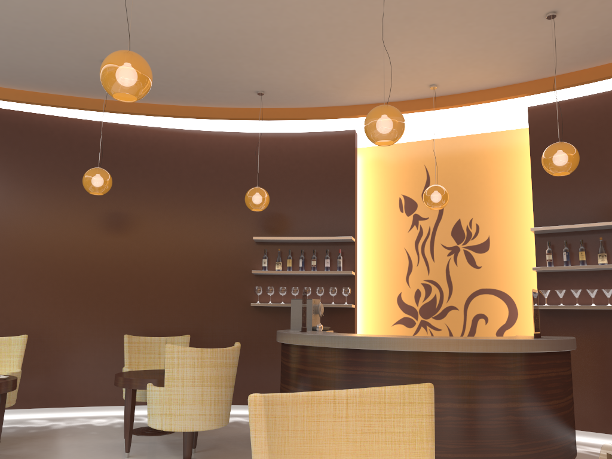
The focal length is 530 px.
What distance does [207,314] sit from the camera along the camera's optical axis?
7.04 metres

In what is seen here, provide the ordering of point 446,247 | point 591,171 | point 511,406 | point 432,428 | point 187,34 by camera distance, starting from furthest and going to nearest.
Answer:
point 446,247
point 591,171
point 187,34
point 511,406
point 432,428

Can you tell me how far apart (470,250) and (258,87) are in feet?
11.6

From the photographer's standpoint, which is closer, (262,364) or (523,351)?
(523,351)

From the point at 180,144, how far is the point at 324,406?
6.04 metres

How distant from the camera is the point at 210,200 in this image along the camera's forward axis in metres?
7.29

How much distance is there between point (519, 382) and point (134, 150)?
5.52m

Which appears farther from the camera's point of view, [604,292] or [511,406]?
[604,292]

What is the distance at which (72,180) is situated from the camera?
6.91 m

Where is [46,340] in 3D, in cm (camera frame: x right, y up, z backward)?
(-320, -138, -654)

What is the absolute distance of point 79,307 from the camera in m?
6.72

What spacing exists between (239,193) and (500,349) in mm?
4297

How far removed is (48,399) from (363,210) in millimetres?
4858

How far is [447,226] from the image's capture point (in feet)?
24.1

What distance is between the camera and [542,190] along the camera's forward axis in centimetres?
619

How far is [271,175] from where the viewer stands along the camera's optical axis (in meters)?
7.37

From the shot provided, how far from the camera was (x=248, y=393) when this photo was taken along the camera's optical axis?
690 centimetres

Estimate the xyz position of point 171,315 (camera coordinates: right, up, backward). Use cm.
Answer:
(-176, -114, -697)

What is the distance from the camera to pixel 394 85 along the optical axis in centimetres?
634

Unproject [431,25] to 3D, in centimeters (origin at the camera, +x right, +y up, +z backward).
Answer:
(120, 194, -505)

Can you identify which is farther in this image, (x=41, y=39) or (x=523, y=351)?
(x=41, y=39)

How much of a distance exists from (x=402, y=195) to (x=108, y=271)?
418 centimetres

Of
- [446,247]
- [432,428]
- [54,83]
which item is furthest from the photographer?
[446,247]
